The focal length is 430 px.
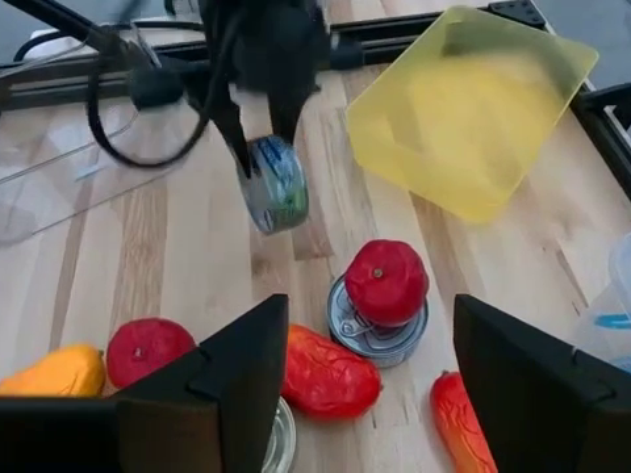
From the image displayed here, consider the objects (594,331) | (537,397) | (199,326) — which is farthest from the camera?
(199,326)

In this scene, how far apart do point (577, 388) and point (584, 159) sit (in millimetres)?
507

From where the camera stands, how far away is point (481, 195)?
0.398 meters

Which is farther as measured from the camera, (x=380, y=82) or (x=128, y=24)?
(x=128, y=24)

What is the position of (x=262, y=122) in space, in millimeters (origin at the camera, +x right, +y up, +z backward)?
(-66, 142, -539)

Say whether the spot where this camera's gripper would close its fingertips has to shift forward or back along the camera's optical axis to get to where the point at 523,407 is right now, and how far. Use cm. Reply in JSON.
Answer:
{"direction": "back", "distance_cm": 3.7}

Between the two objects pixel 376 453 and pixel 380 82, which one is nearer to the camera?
pixel 376 453

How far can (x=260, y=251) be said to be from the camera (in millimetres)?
437

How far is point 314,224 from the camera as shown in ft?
1.478

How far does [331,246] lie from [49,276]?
0.938 feet

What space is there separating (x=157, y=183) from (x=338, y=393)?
32.2 centimetres

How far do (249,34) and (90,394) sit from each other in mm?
299

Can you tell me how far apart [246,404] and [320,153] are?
1.480 ft

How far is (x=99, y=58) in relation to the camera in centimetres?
57.6

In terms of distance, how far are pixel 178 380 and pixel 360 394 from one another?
10.74 inches

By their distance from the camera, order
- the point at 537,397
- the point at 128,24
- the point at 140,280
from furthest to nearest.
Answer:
the point at 128,24, the point at 140,280, the point at 537,397

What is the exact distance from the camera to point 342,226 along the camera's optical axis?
0.446m

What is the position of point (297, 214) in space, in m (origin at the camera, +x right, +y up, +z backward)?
(-0.015, 0.018, -0.364)

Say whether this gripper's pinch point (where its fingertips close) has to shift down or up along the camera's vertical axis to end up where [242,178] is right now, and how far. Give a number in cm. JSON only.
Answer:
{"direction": "up", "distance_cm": 7.0}

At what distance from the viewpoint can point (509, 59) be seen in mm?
552

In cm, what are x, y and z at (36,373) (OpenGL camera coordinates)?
(-21.7, -10.7, -33.7)

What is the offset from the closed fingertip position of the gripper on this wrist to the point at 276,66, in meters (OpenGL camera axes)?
(-0.039, 0.128, -0.165)

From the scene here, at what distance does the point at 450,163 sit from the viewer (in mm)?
483

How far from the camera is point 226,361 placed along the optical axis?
0.069 m

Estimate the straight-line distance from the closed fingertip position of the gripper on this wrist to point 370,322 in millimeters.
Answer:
256

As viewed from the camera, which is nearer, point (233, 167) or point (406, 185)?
point (406, 185)

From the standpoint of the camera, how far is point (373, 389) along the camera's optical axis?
31.7cm
